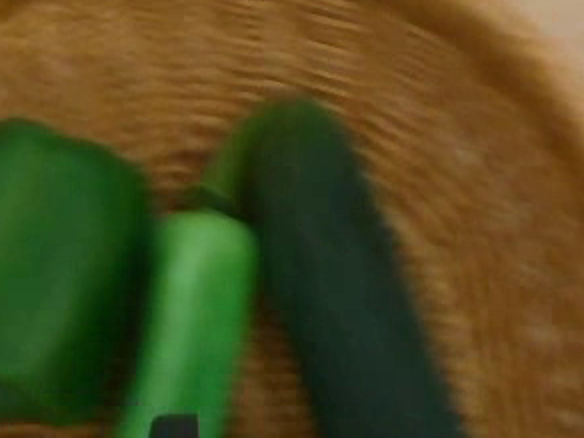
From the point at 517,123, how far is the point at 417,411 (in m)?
0.083

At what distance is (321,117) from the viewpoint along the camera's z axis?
13.90 inches

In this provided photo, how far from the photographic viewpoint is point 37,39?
363 millimetres

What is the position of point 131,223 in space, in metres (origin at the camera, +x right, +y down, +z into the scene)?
(-0.046, 0.001, 0.346)

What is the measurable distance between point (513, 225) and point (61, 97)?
0.141 m

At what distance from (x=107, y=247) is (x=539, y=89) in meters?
0.124

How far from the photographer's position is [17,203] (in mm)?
333

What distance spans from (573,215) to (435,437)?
0.068m

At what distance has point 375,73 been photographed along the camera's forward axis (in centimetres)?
35.2

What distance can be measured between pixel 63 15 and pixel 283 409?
0.133m

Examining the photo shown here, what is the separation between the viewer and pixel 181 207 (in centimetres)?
37.0

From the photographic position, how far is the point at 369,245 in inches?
13.06

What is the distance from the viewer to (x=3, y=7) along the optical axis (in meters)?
0.355

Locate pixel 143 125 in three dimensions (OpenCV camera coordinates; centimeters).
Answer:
(-4.6, -2.9, 37.3)

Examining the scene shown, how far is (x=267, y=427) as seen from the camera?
35.1cm

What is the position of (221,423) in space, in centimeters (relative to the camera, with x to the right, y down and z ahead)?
(-2.1, 5.9, 34.7)

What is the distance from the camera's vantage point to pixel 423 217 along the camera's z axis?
354 millimetres

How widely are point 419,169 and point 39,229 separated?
11.0cm
